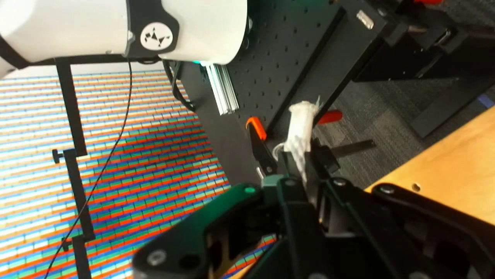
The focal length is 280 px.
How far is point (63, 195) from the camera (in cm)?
112.3
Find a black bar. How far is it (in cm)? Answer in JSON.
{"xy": [69, 153], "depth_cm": 73.4}
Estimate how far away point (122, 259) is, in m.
1.011
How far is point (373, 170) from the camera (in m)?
1.214
